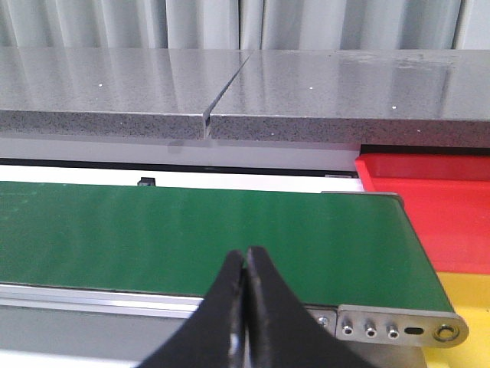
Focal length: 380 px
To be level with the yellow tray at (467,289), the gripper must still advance 7.0 in.
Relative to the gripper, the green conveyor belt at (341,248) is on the right.
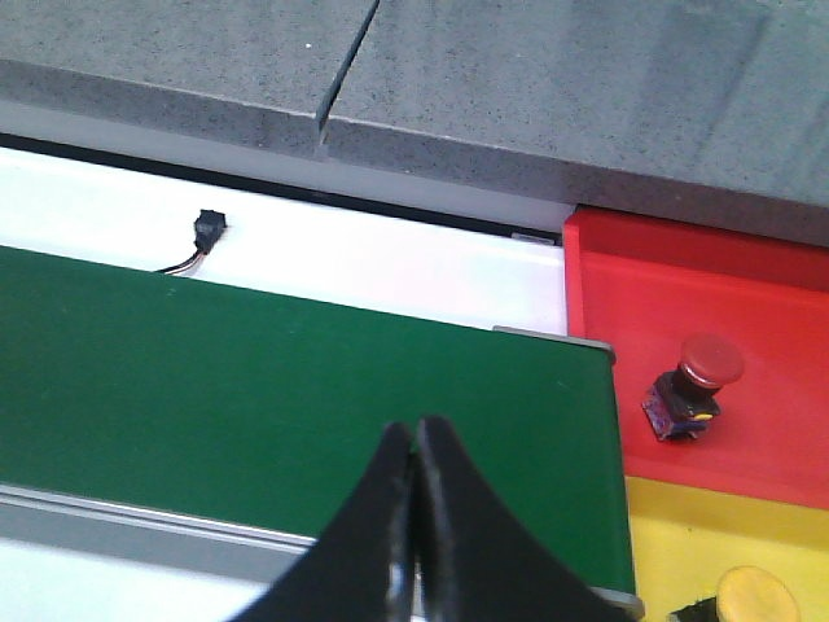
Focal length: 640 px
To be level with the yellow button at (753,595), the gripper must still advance 5.3 in.
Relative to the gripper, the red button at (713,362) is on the right.
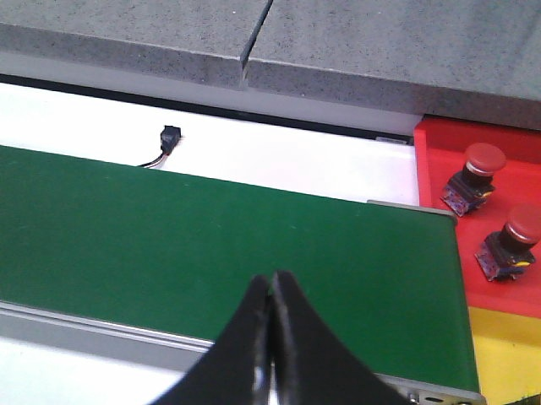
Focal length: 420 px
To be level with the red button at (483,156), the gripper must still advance 11.7 in.
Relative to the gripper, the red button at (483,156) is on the right.
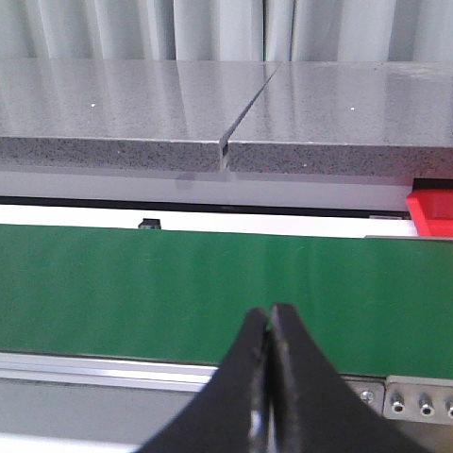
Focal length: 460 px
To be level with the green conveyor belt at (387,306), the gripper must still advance 6.5 in.
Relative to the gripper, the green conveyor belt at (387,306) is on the right.
